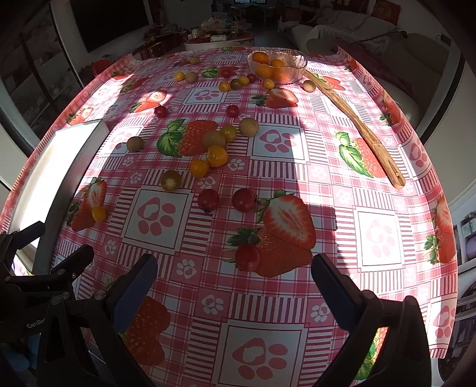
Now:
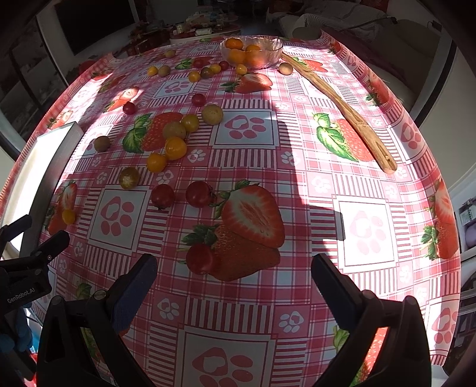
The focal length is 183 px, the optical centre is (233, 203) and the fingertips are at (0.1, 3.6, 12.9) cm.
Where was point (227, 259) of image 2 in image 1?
[269, 258]
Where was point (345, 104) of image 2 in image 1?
[362, 124]
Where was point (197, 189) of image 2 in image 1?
[243, 195]
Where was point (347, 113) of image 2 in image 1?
[363, 133]
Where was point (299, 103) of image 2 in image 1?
[323, 121]
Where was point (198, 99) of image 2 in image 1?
[233, 110]
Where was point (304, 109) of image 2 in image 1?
[328, 127]
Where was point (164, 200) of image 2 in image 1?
[210, 203]
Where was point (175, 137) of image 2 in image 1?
[217, 145]
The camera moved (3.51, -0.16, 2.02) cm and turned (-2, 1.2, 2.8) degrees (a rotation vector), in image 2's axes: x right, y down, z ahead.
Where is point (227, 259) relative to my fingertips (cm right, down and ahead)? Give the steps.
Same point in image 1: (269, 258)
Lens distortion: small
Without the rotation = (269, 258) rotated by (2, -1.2, -2.8) degrees = (267, 249)
Parallax in x = 267 - 227 = 40 px
Pixels from centre = 267 - 233 = 34 px
Depth = (focal length * move right - pixels from centre * move ahead) / parallax = (183 * 3.51 - 34 * 2.02) / 40 = (642.33 - 68.68) / 40 = 573.65 / 40 = 14.3 cm
Right of the camera = (x - centre x) * depth / focal length = (227 - 233) * 14.3 / 183 = -0.5 cm
Down from the camera = (y - centre y) * depth / focal length = (259 - 203) * 14.3 / 183 = 4.4 cm
Offset = (right, down, depth) - fingertips = (-0.5, 4.4, 14.3) - (0.1, 3.6, 12.9) = (-0.6, 0.8, 1.4) cm
Is that point where the fingertips would close? maybe
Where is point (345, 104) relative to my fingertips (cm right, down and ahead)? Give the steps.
Same point in image 1: (362, 124)
Lens distortion: too large to triangulate
Estimated depth: about 20.5 cm
Right of the camera: about 16.7 cm
Down from the camera: about -14.7 cm
Offset = (right, down, depth) - fingertips = (16.7, -14.7, 20.5) - (0.1, 3.6, 12.9) = (16.6, -18.3, 7.6) cm
Is that point where the fingertips would close? no
